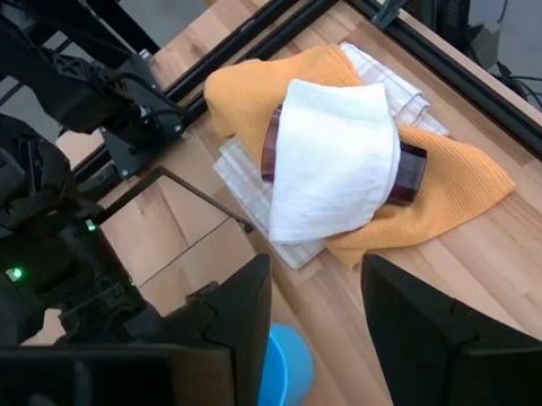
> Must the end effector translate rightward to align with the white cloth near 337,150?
yes
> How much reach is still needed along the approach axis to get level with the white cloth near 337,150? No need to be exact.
about 0.26 metres
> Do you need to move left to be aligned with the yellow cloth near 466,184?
no
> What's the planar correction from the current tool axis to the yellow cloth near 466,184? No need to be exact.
right: 0.18 metres and down: 0.06 metres
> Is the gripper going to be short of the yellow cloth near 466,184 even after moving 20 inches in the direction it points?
no
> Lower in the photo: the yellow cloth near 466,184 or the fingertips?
the fingertips
